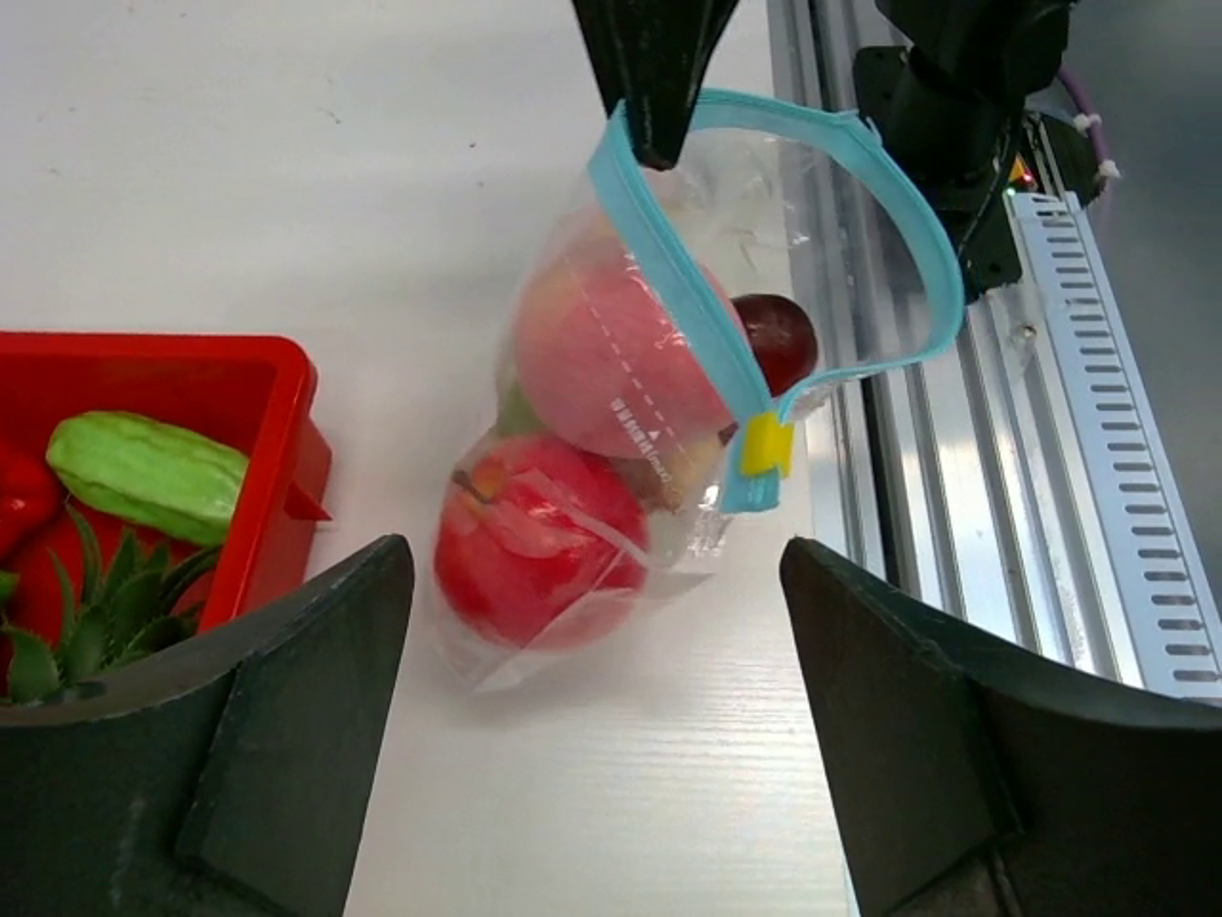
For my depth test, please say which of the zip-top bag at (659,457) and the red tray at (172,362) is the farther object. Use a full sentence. Between the zip-top bag at (659,457) and the red tray at (172,362), the greater distance from the camera belongs to the red tray.
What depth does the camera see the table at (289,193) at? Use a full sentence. Seen from the camera, the table at (289,193) lies at a depth of 47.5 centimetres.
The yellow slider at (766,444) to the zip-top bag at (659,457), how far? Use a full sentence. Measured in 3D, the distance from the yellow slider at (766,444) to the zip-top bag at (659,457) is 4.6 centimetres.
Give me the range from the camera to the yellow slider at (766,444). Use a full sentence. Looking through the camera, the yellow slider at (766,444) is about 16.9 centimetres away.
